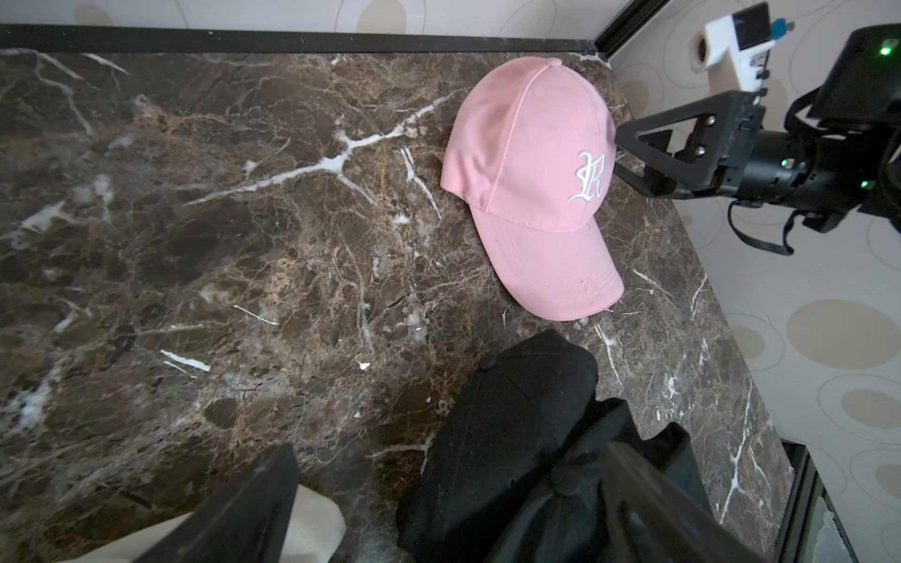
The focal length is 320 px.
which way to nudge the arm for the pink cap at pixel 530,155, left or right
Right.

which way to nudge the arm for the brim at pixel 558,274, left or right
Right.

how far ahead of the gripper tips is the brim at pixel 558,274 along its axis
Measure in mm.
About 208 millimetres.

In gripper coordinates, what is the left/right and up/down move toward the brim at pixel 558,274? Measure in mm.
Right by 107 millimetres, down by 44 millimetres.

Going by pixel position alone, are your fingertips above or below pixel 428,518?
Above.

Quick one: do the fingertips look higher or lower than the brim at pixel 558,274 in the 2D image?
Lower.

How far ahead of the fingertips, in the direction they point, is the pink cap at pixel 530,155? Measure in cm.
About 20.5 centimetres.

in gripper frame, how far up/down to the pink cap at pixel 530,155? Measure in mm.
Up by 57 millimetres.

